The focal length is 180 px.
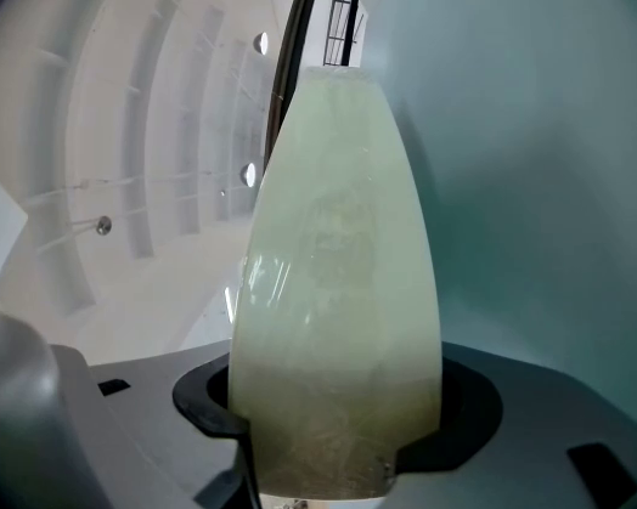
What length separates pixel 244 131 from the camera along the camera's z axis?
14.386 feet

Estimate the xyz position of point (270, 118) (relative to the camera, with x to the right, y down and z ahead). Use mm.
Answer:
(-167, -450, 513)

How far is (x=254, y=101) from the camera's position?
13.883ft

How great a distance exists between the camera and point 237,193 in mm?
4930

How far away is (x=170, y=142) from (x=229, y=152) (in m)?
1.766

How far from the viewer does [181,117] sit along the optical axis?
99.12 inches

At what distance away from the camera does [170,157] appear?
8.649ft

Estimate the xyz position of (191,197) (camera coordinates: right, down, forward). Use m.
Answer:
(-2.721, -1.173, 3.401)

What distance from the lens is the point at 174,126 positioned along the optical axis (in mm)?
2467

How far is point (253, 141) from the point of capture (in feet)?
15.971

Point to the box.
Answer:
(342, 273)

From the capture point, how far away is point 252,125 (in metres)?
4.565
